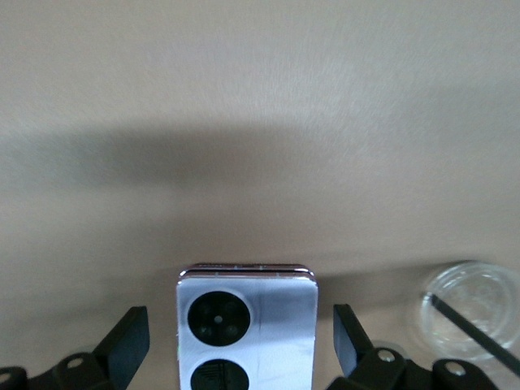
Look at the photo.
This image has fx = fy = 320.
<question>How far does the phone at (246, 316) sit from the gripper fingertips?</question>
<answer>0.5 cm.</answer>
